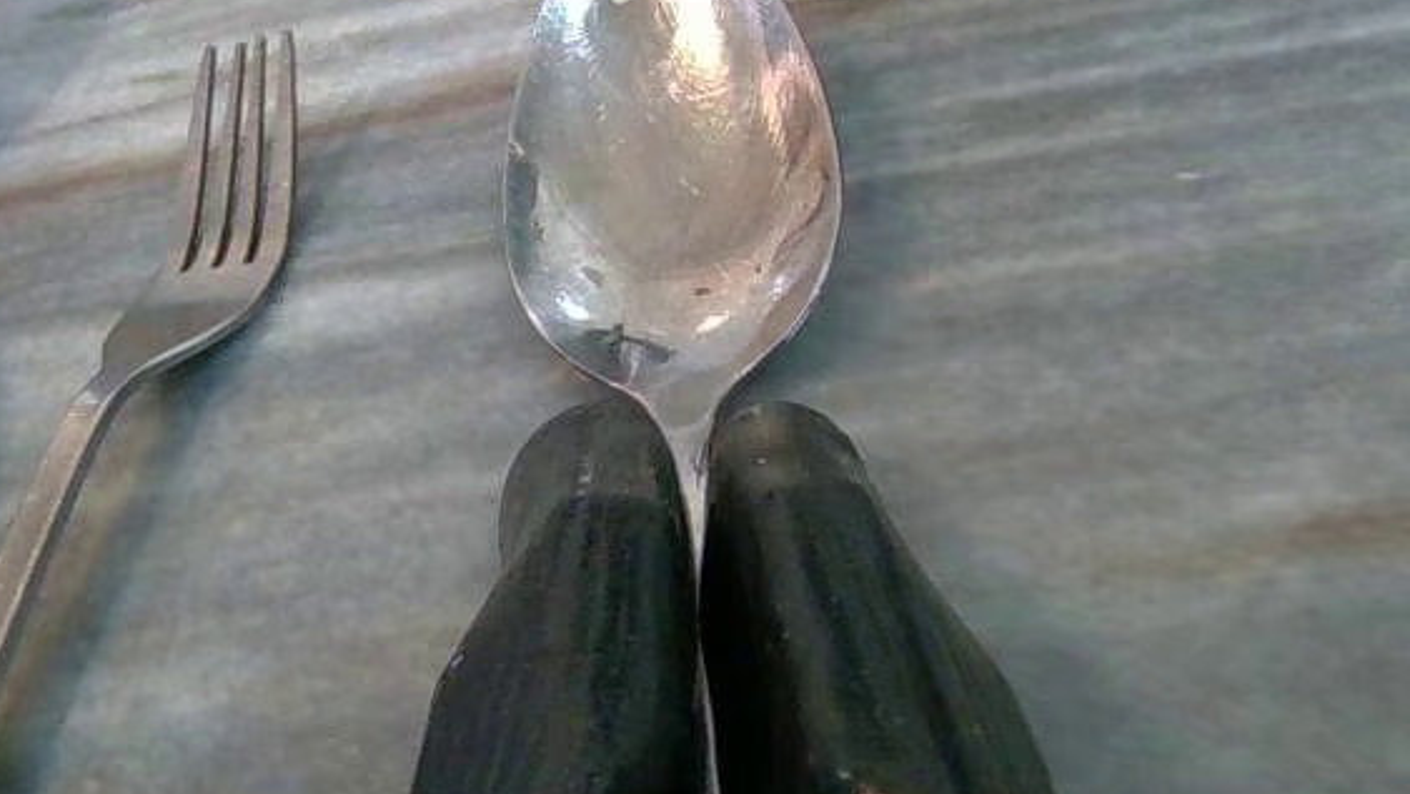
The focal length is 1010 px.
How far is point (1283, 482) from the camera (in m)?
0.10
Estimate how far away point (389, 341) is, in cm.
13.6
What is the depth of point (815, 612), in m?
0.07
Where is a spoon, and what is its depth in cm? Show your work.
Location: (672, 154)
Edges: (504, 212), (834, 238)
Span in the image = √((834 - 504)² + (238 - 212)²) = 331 px
Physical span ≈ 4.4 cm
Depth = focal length × physical span / span in the image = 1010 × 4.4 / 331 = 13.4 cm
